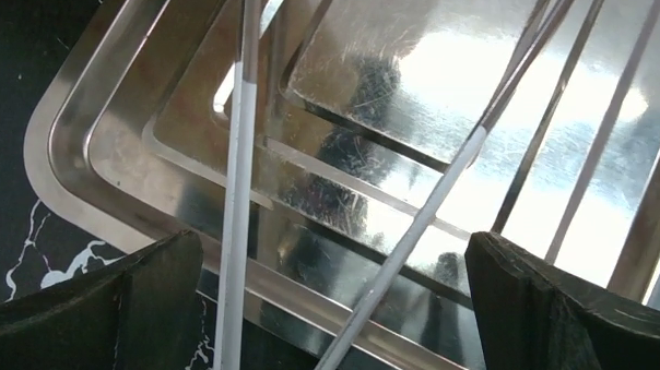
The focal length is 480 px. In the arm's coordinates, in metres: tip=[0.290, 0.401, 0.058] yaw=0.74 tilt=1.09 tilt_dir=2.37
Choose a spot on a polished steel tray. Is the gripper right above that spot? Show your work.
Polished steel tray: at (403, 18)
Going straight down, the gripper lands at: (346, 251)
Offset right in the image ≈ 0.025 m
Offset up in the image ≈ 0.100 m
Image right, in the arm's axes = (cos(yaw), sin(yaw)) = (cos(0.74), sin(0.74)) = (0.738, 0.674)
Image up, in the arm's axes = (-sin(yaw), cos(yaw)) = (-0.674, 0.738)
Move = offset right · image right + offset up · image up = 0.025 · (0.738, 0.674) + 0.100 · (-0.674, 0.738) = (-0.049, 0.091) m
New position = tip + move = (0.290, 0.401) + (-0.049, 0.091) = (0.241, 0.492) m
Length of the move = √((-0.049)² + 0.091²) = 0.103 m
Lined up (within 0.02 m)? 0.103 ≥ 0.02, so no
